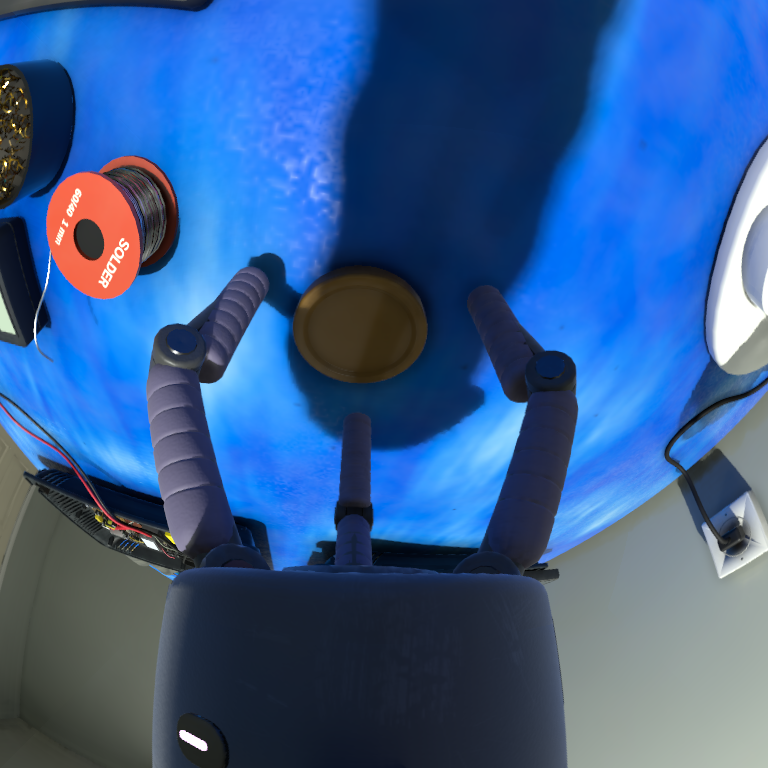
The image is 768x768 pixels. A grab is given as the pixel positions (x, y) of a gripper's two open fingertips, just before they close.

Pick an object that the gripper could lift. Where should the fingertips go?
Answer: [[273, 321], [447, 333]]

